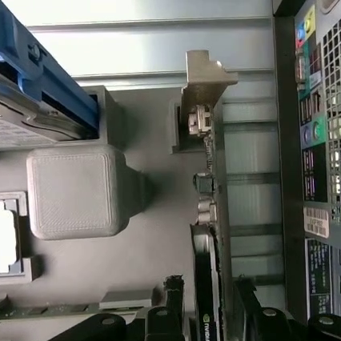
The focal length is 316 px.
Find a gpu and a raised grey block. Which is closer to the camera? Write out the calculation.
Gpu: pixel (207, 208), depth ~ 17.0 cm
Raised grey block: pixel (74, 193), depth ~ 9.5 cm
Comparison: 9.5 < 17.0
Closer to the camera: raised grey block
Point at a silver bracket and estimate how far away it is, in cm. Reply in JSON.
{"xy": [205, 80], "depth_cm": 11.7}
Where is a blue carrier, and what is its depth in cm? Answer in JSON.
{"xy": [13, 48], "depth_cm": 9.2}
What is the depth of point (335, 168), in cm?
18.1
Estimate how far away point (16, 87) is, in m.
0.11
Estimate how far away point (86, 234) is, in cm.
9.7
